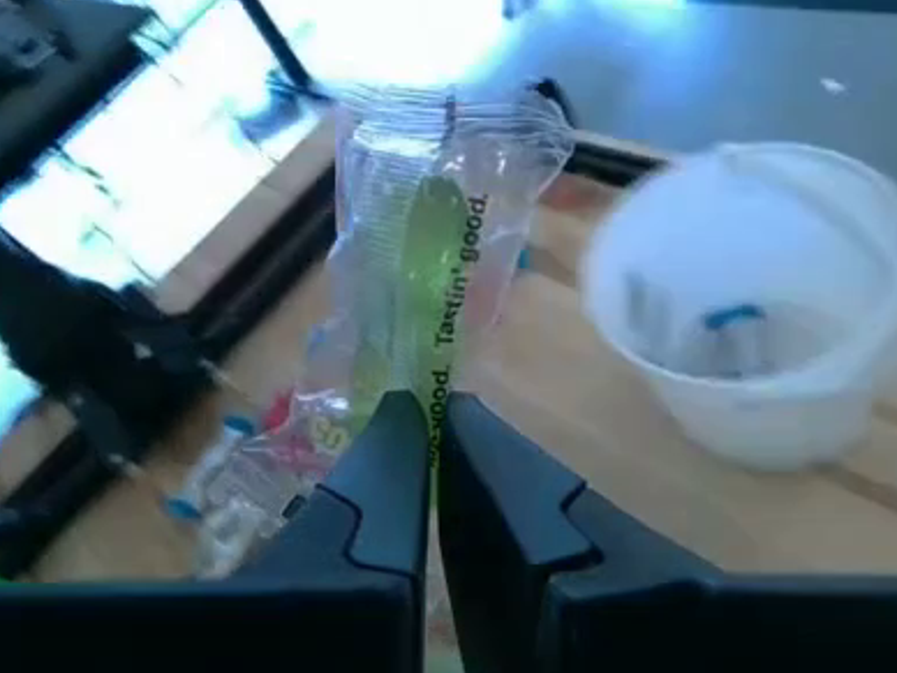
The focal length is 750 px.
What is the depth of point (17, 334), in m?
0.557
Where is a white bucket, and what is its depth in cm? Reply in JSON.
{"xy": [757, 280], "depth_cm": 44.2}
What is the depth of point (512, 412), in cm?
50.1
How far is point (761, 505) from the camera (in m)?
0.392
